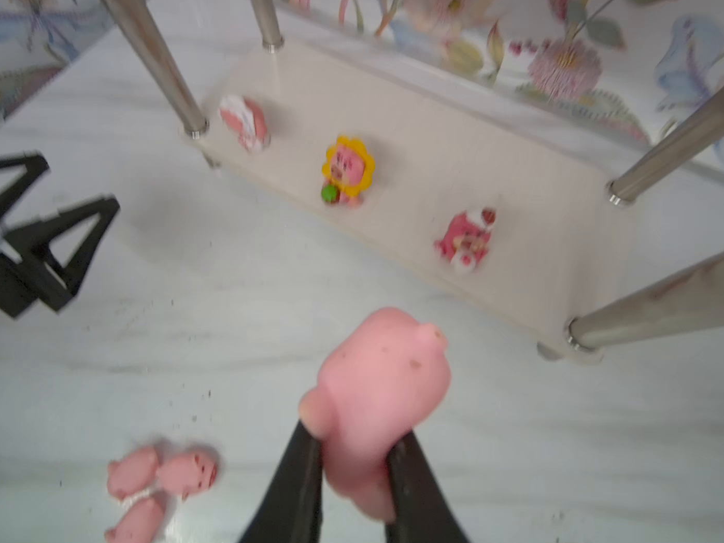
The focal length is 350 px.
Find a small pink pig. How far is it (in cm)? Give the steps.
Position in the image: (385, 376)
Opposite edges: (317, 385), (414, 425)
Span in pixels = √((414 − 317)² + (425 − 385)²) = 105 px
True span ≈ 2.4 cm
Distance from the camera = focal length × true span ÷ span in pixels = 350 × 2.4 ÷ 105 = 8.0 cm
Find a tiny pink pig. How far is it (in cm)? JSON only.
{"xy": [188, 475], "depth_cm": 31.4}
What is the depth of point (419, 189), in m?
0.379
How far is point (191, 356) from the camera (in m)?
0.378
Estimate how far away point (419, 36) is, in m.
0.570
